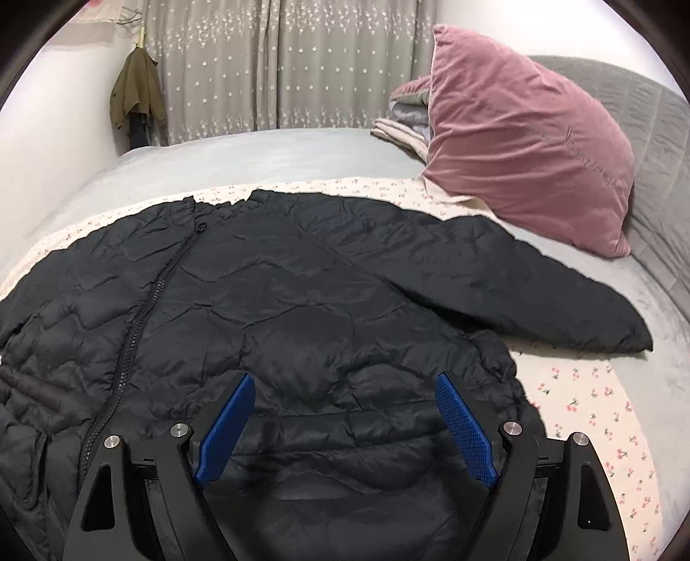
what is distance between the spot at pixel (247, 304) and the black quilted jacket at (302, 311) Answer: 53 millimeters
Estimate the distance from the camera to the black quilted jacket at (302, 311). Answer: 224 millimeters
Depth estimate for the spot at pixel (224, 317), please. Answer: 215 millimeters
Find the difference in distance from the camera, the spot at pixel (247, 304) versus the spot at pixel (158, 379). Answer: 65 millimeters
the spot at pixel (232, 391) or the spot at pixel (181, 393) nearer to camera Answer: the spot at pixel (232, 391)
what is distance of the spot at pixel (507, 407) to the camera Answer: 157 millimeters
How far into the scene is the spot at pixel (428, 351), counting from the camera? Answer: 194 millimeters
